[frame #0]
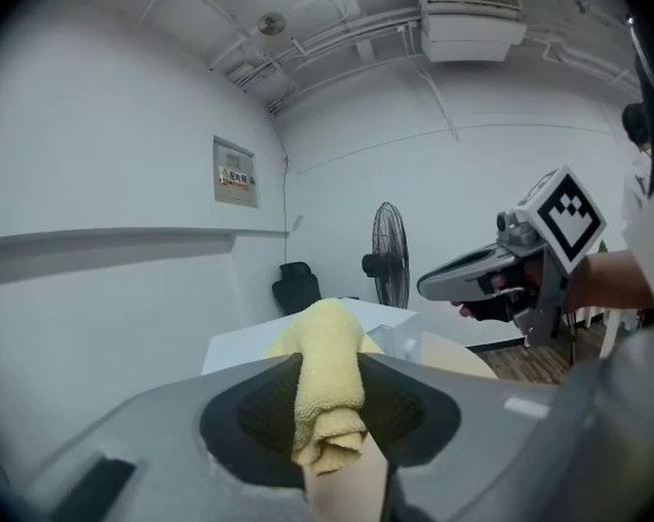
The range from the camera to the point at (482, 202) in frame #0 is 1.23 m.
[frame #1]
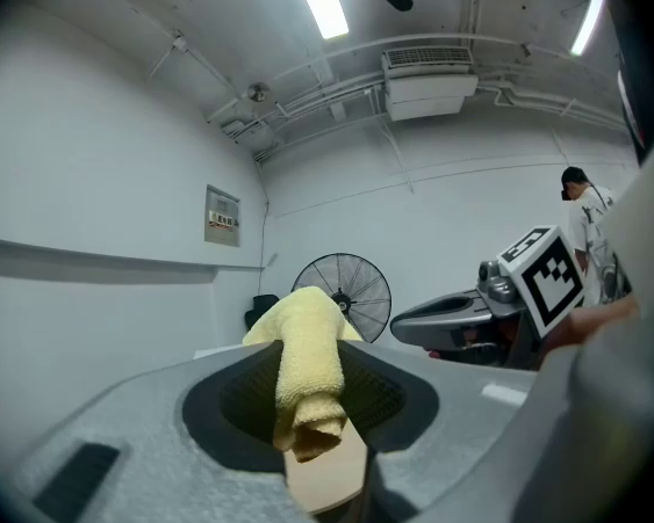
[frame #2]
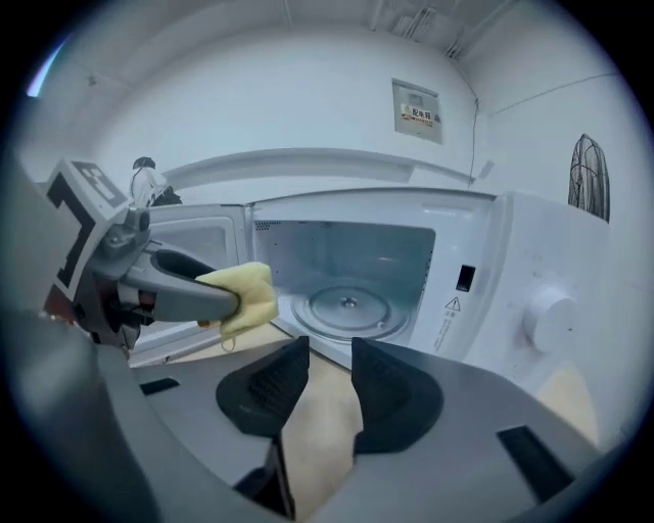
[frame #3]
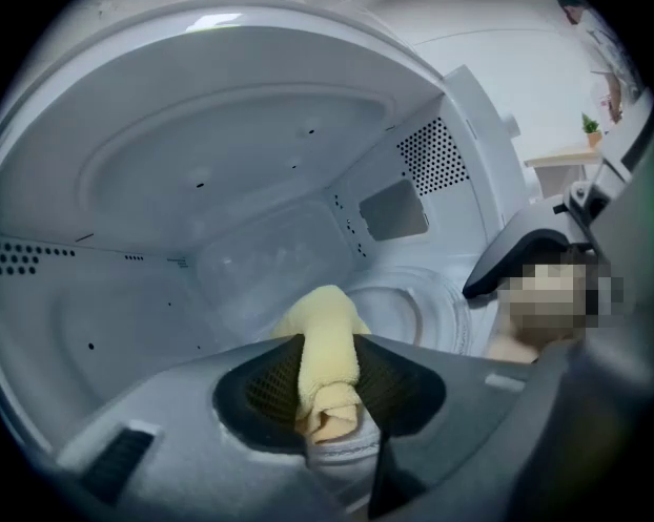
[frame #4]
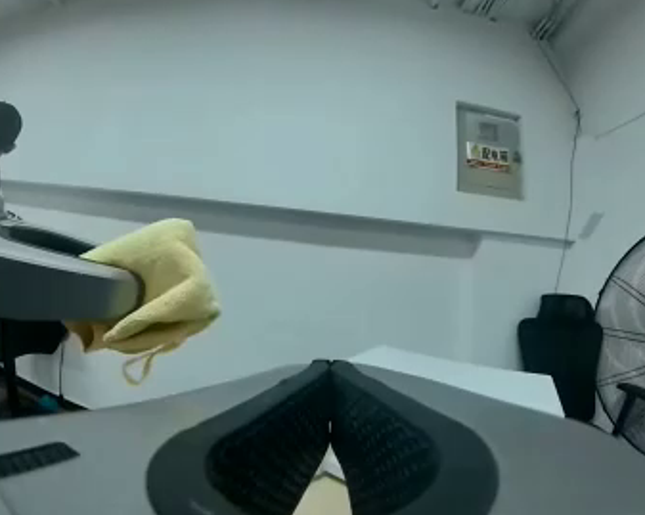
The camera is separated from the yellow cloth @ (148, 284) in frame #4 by 0.15 m.
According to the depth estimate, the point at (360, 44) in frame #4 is 1.40 m from the camera.
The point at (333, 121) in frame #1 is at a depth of 1.93 m.
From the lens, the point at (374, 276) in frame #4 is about 1.55 m away.
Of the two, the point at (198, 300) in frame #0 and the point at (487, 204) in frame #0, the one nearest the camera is the point at (198, 300) in frame #0.
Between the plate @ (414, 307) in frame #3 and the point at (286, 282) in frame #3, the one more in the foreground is the plate @ (414, 307) in frame #3.
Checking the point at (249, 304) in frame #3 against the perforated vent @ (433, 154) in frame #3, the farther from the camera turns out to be the point at (249, 304) in frame #3.
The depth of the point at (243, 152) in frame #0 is 1.39 m.
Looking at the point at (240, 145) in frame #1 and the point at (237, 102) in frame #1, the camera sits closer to the point at (237, 102) in frame #1.
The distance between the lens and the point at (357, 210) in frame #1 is 1.88 m.
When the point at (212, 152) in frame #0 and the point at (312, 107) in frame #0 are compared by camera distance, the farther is the point at (312, 107) in frame #0.
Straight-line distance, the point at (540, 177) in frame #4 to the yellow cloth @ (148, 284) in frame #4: 1.97 m.
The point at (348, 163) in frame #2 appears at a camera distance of 1.08 m.
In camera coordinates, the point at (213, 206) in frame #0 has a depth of 1.08 m.
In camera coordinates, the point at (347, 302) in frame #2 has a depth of 0.35 m.
